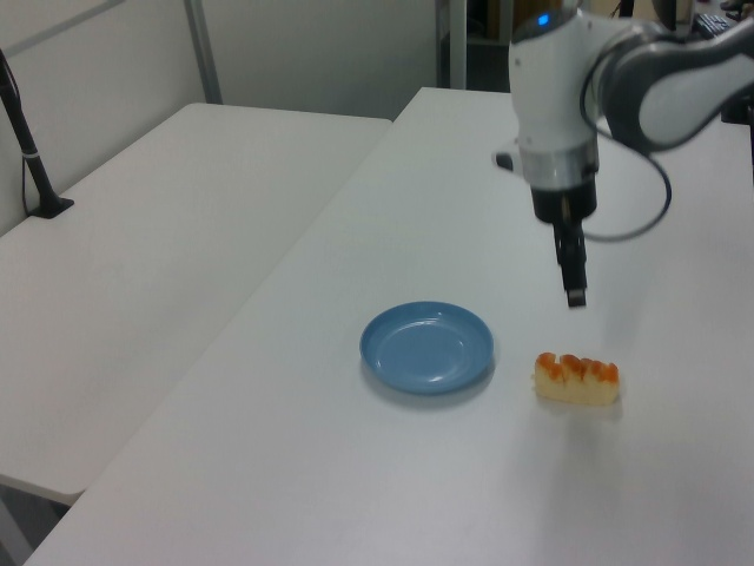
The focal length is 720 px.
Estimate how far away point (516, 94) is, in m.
0.782
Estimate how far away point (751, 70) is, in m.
0.674
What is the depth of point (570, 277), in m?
0.872
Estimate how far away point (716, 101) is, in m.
0.684
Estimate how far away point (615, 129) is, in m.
0.713
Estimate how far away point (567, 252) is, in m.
0.843
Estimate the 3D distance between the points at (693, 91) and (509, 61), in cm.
19.3
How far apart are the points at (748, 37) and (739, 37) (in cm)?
0.8
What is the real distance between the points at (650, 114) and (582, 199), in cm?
17.2
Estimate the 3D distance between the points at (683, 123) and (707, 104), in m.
0.027
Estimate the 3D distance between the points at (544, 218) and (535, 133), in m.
0.115
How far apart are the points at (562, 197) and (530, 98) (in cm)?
13.2
